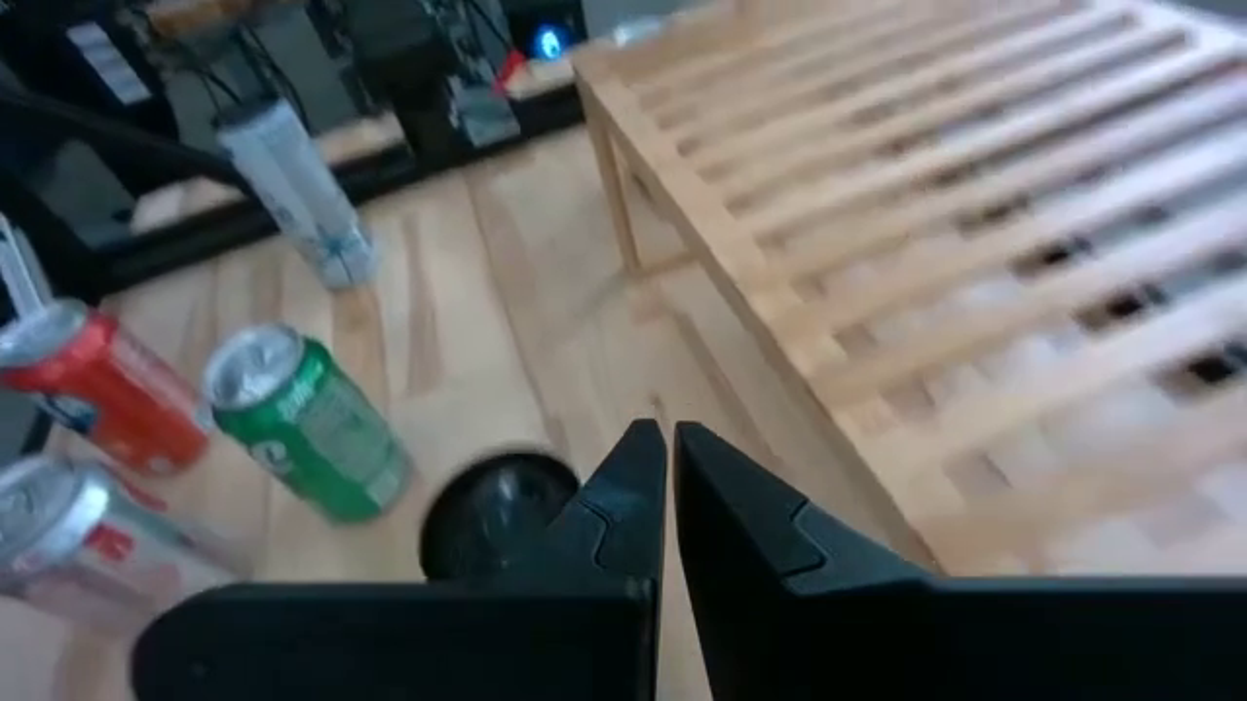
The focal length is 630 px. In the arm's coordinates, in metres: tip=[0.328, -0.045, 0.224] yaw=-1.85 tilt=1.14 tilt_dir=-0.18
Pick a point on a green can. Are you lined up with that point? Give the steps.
Green can: at (293, 407)
Spot straight below the gripper: (722, 605)
Offset right in the image ≈ -0.203 m
Offset up in the image ≈ 0.132 m
Image right, in the arm's axes = (cos(yaw), sin(yaw)) = (cos(-1.85), sin(-1.85)) = (-0.276, -0.961)
Image up, in the arm's axes = (-sin(yaw), cos(yaw)) = (0.961, -0.276)
Move = offset right * image right + offset up * image up = -0.203 * (-0.276, -0.961) + 0.132 * (0.961, -0.276) = (0.183, 0.159) m
Target = tip + move = (0.328, -0.045) + (0.183, 0.159) = (0.511, 0.114) m
Distance to move = sqrt(0.183^2 + 0.159^2) = 0.242 m
Lined up (within 0.02 m)? 0.242 >= 0.02, so no
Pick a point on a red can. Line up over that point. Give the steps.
Red can: at (102, 382)
Spot straight below the gripper: (722, 605)
Offset right in the image ≈ -0.365 m
Offset up in the image ≈ 0.187 m
Image right, in the arm's axes = (cos(yaw), sin(yaw)) = (cos(-1.85), sin(-1.85)) = (-0.276, -0.961)
Image up, in the arm's axes = (-sin(yaw), cos(yaw)) = (0.961, -0.276)
Move = offset right * image right + offset up * image up = -0.365 * (-0.276, -0.961) + 0.187 * (0.961, -0.276) = (0.280, 0.299) m
Target = tip + move = (0.328, -0.045) + (0.280, 0.299) = (0.608, 0.254) m
Distance to move = sqrt(0.280^2 + 0.299^2) = 0.410 m
Lined up to begin with (within 0.02 m)? 0.410 >= 0.02, so no
